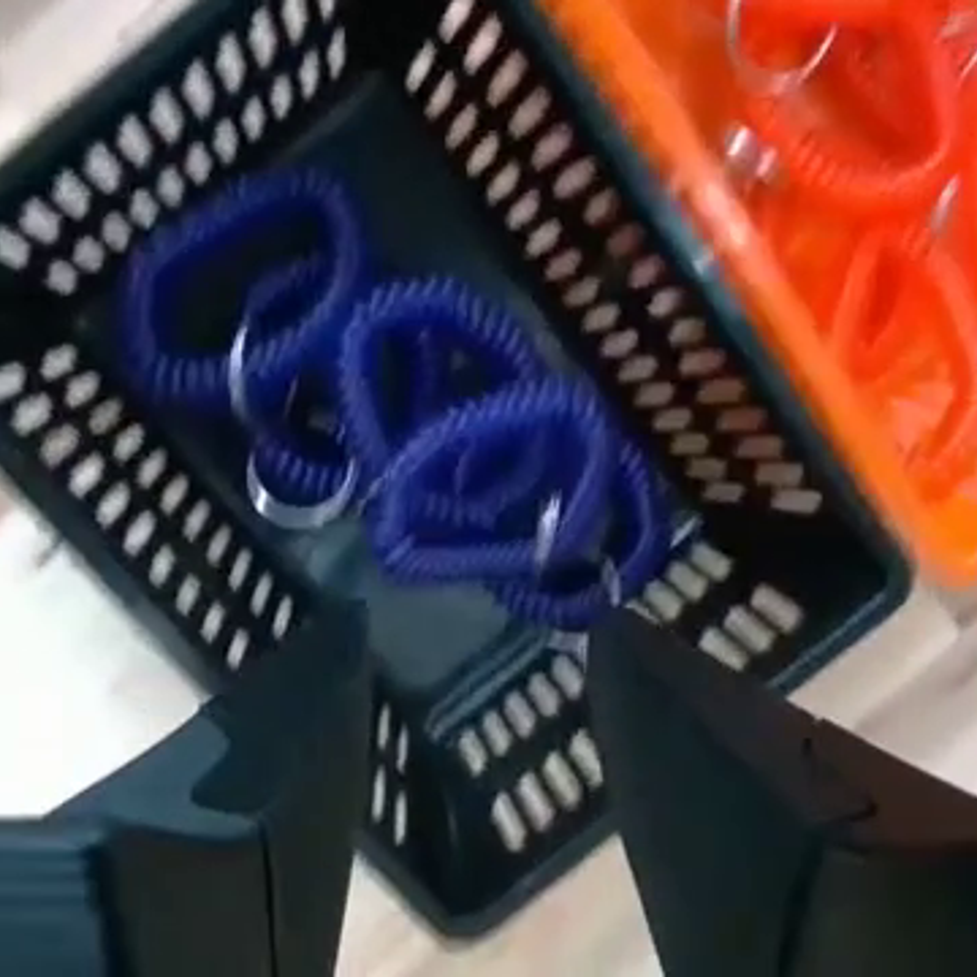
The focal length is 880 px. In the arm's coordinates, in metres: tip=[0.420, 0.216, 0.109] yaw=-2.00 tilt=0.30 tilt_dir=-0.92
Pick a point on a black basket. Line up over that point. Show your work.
Black basket: at (126, 587)
Where the gripper would land: (422, 567)
Gap right in the image: about -0.052 m
Gap up in the image: about 0.003 m
Image right, in the arm's axes = (cos(yaw), sin(yaw)) = (cos(-2.00), sin(-2.00)) = (-0.416, -0.909)
Image up, in the arm's axes = (-sin(yaw), cos(yaw)) = (0.909, -0.416)
Move = gap right * image right + gap up * image up = -0.052 * (-0.416, -0.909) + 0.003 * (0.909, -0.416) = (0.024, 0.046) m
Target = tip + move = (0.420, 0.216) + (0.024, 0.046) = (0.444, 0.262) m
Distance to move = sqrt(0.024^2 + 0.046^2) = 0.052 m
Lined up already (within 0.02 m)? 0.052 >= 0.02, so no
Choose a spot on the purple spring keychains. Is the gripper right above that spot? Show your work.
Purple spring keychains: at (479, 465)
Where the gripper would land: (422, 567)
Gap right in the image: about 0.011 m
Gap up in the image: about 0.021 m
Image right, in the arm's axes = (cos(yaw), sin(yaw)) = (cos(-2.00), sin(-2.00)) = (-0.416, -0.909)
Image up, in the arm's axes = (-sin(yaw), cos(yaw)) = (0.909, -0.416)
Move = gap right * image right + gap up * image up = 0.011 * (-0.416, -0.909) + 0.021 * (0.909, -0.416) = (0.015, -0.019) m
Target = tip + move = (0.420, 0.216) + (0.015, -0.019) = (0.435, 0.197) m
Distance to move = sqrt(0.015^2 + (-0.019)^2) = 0.024 m
Lined up (within 0.02 m)? 0.024 >= 0.02, so no
